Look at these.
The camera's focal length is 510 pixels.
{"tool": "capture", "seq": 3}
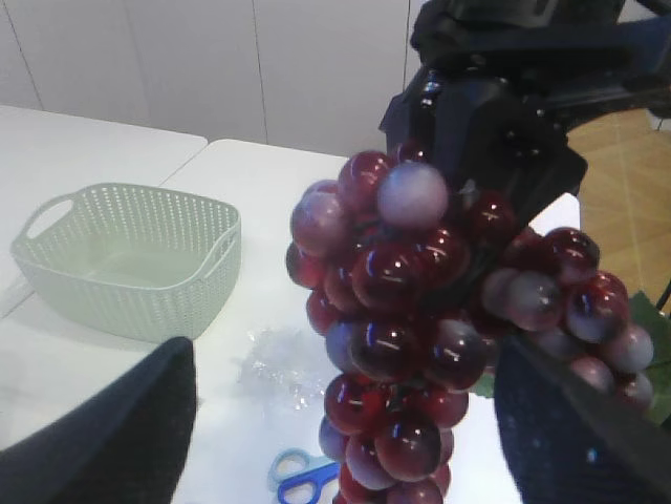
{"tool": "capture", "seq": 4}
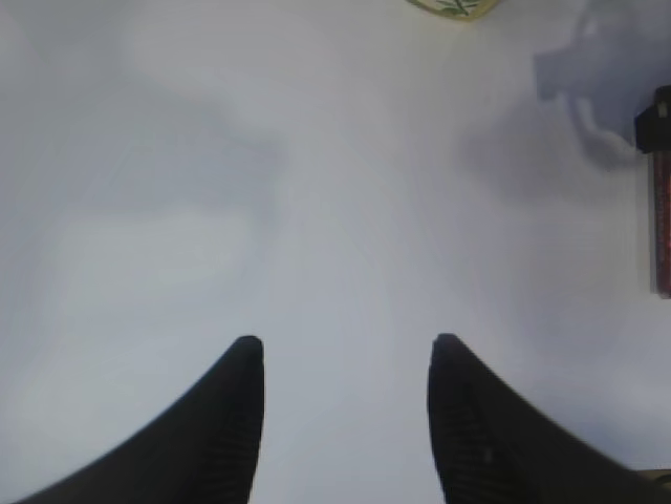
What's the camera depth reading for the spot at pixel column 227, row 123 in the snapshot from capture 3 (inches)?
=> about 60.0 inches
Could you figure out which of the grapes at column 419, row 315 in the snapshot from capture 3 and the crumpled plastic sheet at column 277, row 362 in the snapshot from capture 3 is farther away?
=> the crumpled plastic sheet
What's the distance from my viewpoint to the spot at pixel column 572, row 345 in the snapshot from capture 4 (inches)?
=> about 13.0 inches
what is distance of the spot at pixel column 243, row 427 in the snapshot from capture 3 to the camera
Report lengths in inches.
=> about 18.0 inches
